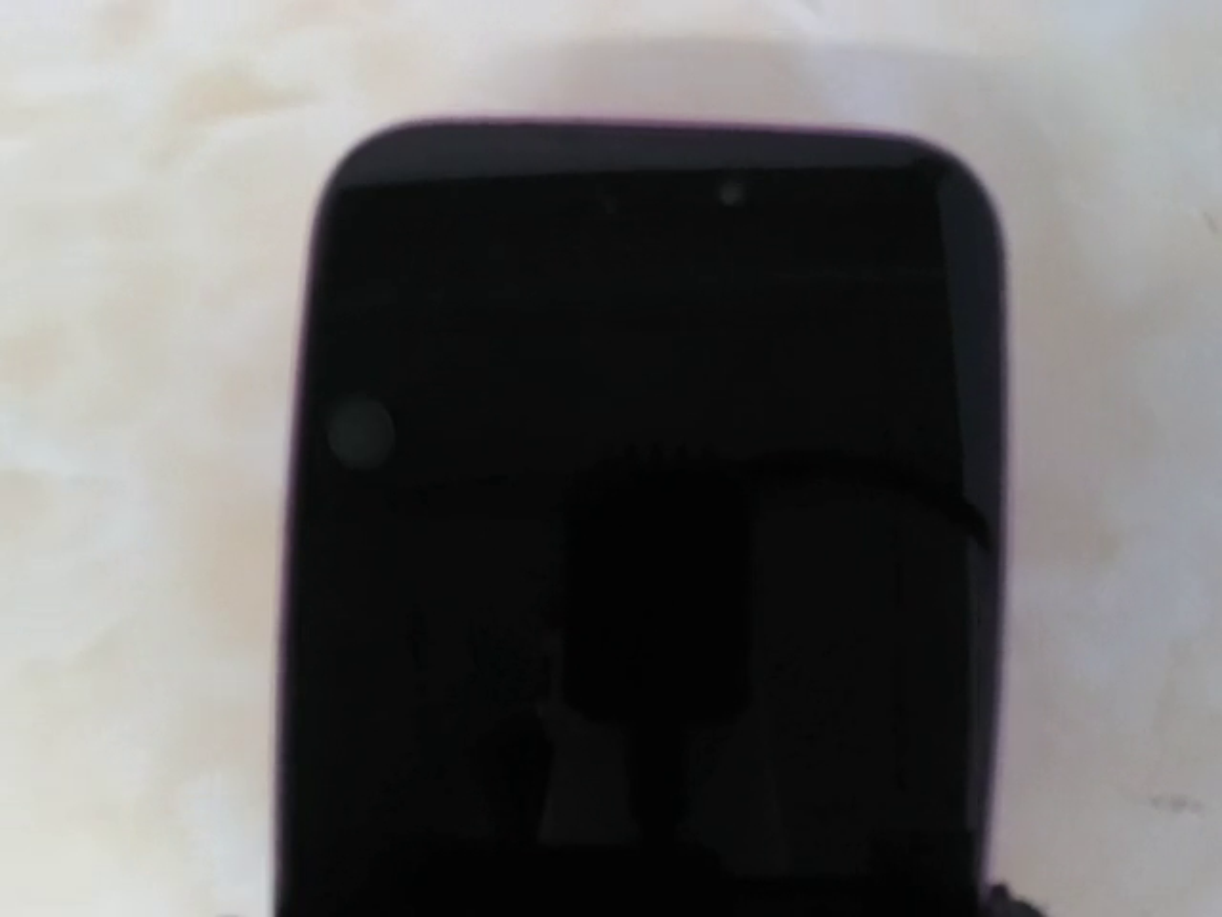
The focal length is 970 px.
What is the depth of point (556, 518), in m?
0.092
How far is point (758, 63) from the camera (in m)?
0.130
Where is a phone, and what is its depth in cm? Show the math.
Pixel: (732, 333)
Opposite edges: (638, 848), (651, 124)
Apparent size = √((651 - 638)² + (848 - 124)²) = 724 px
Physical size ≈ 7.0 cm
Depth = focal length × physical size / apparent size = 970 × 7.0 / 724 = 9.4 cm
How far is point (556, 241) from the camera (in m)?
0.095
